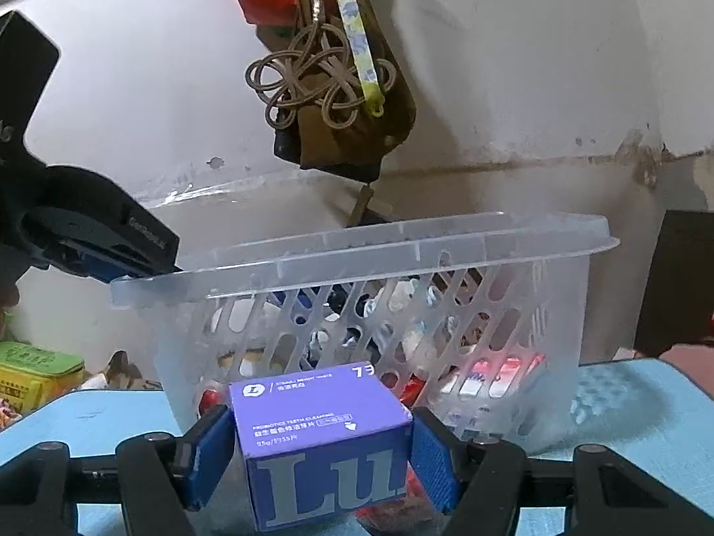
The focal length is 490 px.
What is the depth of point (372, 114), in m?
0.839
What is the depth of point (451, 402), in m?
0.247
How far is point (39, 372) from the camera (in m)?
1.036
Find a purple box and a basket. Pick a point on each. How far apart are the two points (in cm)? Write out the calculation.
Purple box: at (324, 437), depth ≈ 11.8 cm
Basket: at (466, 310), depth ≈ 23.1 cm
Difference across the image ≈ 7.6 cm
Depth difference = 23.1 - 11.8 = 11.3 cm
Total distance = √(difference across the image² + depth difference²) = √(7.6² + 11.3²) = 13.6 cm
